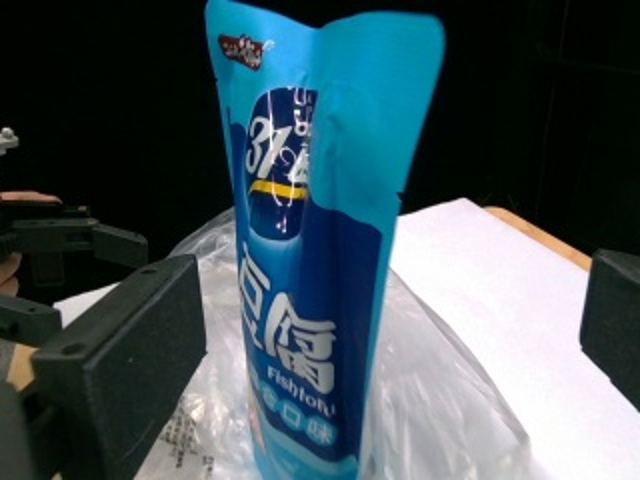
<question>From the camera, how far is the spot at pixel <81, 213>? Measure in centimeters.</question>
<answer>32.1cm.</answer>
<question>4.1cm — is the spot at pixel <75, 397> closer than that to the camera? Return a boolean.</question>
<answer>False</answer>
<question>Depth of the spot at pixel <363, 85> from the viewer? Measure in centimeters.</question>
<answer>10.7cm.</answer>
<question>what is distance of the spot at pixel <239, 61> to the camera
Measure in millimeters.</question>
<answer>199mm.</answer>
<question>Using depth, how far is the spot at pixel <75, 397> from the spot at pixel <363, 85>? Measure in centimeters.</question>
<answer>8.7cm.</answer>
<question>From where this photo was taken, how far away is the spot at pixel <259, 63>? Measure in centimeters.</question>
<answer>18.8cm.</answer>
